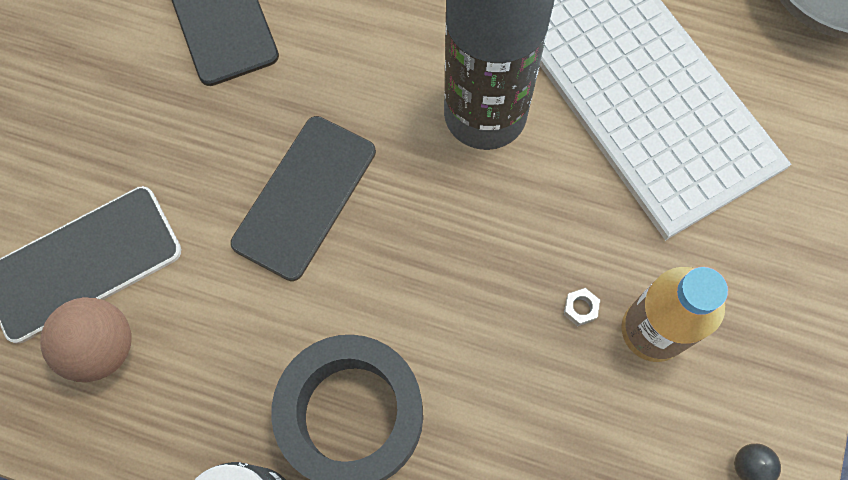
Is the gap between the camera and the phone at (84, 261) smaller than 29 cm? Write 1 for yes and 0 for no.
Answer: 0
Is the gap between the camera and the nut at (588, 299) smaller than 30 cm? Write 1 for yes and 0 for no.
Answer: 0
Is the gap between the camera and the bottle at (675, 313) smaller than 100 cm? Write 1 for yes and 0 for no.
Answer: 1
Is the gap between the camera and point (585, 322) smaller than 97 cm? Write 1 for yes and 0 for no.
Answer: 1
